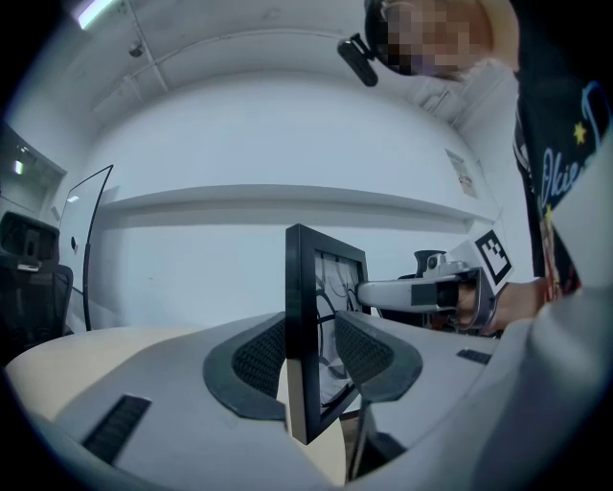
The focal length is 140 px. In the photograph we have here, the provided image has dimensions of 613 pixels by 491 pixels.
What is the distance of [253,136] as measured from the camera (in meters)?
0.71

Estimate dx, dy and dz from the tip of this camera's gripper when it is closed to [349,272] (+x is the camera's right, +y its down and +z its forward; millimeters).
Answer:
(30, -27, 20)

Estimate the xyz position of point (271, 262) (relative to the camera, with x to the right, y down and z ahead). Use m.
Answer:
(-0.189, 0.092, 0.746)

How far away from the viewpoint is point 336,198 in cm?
80.1

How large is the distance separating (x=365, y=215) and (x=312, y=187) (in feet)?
1.29

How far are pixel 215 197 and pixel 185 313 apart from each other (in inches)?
27.10

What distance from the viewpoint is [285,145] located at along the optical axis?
0.72 metres

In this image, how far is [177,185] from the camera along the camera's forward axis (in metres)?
0.60

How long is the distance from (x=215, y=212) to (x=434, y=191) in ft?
4.81

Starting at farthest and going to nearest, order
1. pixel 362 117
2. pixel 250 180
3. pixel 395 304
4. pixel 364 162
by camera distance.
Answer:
pixel 362 117 → pixel 364 162 → pixel 250 180 → pixel 395 304

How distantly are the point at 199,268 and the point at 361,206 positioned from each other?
1030 mm

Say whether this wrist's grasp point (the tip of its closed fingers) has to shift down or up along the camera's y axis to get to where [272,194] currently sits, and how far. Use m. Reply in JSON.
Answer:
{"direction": "up", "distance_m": 0.327}

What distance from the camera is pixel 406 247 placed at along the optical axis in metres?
0.86

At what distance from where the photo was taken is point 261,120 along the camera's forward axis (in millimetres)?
749

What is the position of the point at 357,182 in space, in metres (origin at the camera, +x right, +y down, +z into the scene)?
(0.269, -0.334, 0.719)

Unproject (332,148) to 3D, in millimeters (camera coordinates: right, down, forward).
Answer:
(148, -567, 750)

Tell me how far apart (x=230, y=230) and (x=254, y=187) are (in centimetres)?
27.6

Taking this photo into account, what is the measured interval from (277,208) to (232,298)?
0.55 m

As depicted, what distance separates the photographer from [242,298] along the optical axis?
27.20 inches

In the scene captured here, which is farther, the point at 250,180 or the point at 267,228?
the point at 267,228

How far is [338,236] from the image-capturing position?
2.691ft

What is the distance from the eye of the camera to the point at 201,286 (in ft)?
2.21

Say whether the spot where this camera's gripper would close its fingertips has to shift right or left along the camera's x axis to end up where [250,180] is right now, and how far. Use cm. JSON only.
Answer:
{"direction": "left", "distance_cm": 28.9}

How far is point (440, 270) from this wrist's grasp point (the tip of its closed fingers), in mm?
175

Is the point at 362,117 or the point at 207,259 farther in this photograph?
the point at 362,117

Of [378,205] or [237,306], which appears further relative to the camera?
[378,205]

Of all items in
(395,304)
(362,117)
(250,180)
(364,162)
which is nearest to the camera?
(395,304)
